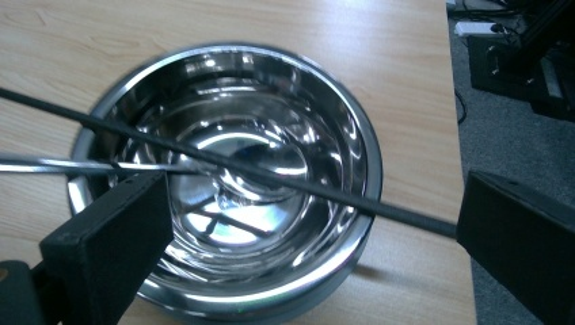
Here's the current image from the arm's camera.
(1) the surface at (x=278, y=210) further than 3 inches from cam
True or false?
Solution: true
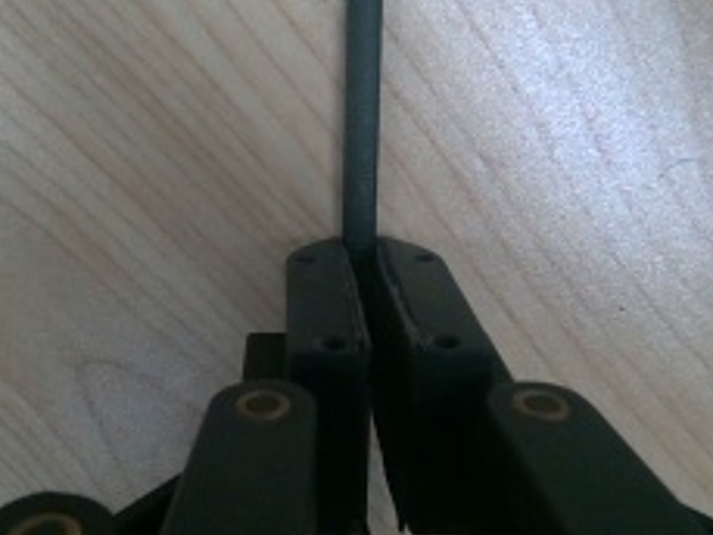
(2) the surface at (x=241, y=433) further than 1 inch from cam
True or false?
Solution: true
